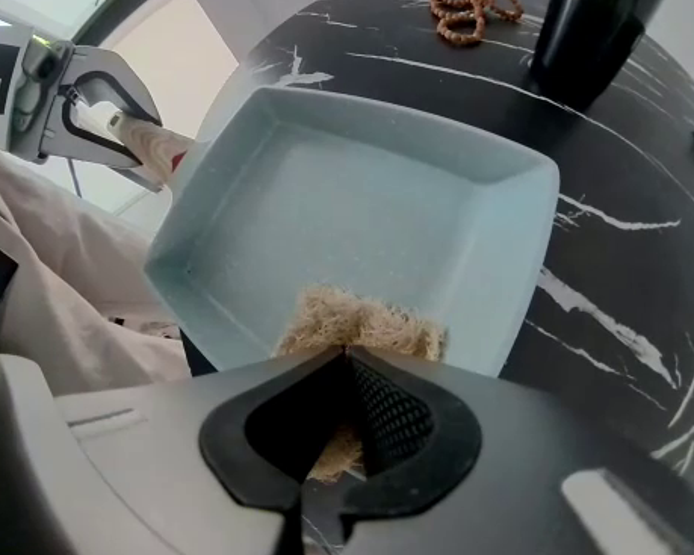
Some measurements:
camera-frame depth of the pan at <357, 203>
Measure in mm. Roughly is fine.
The pan at <357, 203> sits 132 mm from the camera.
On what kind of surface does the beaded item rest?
A black, marble-patterned tabletop with white veins
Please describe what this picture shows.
A gripper in the foreground holds a tan, fibrous scrubber at a pale blue, square pan, whose handle is held by a second gripper, above a dark marble-patterned table bearing a string of brown beads and a black container.
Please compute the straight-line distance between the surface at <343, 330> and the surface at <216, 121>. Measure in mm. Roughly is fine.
A straight line from the surface at <343, 330> to the surface at <216, 121> would be 233 mm long.
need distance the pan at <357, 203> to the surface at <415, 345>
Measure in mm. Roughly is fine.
The real-world distance between the pan at <357, 203> and the surface at <415, 345> is approximately 88 mm.
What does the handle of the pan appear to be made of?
Wood, or a wood-like material
